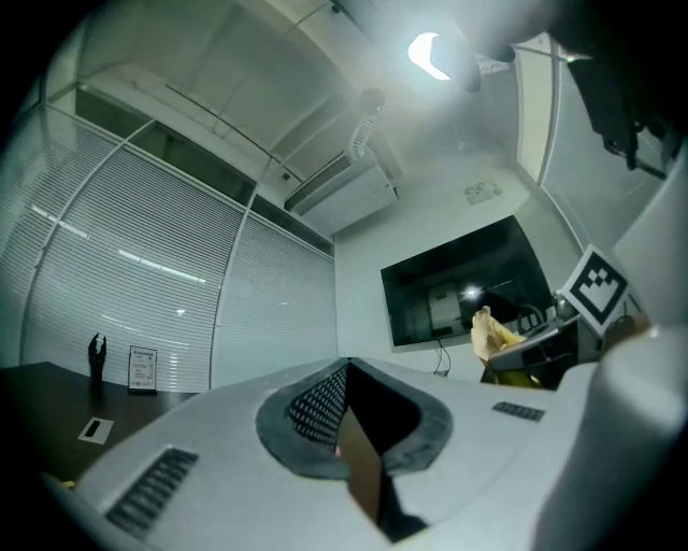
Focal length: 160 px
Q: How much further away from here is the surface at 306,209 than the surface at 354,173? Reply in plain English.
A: About 1.3 ft.
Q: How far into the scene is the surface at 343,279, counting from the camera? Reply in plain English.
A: Roughly 6.9 ft from the viewpoint.
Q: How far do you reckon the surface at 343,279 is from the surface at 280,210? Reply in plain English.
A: About 3.7 ft apart.
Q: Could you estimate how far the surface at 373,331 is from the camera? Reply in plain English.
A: Depth: 5.3 ft.
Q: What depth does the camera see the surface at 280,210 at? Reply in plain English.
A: It's about 5.6 ft away.
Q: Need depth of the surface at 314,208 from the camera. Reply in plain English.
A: It's 6.1 ft away.
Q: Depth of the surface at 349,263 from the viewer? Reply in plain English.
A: About 7.0 ft.
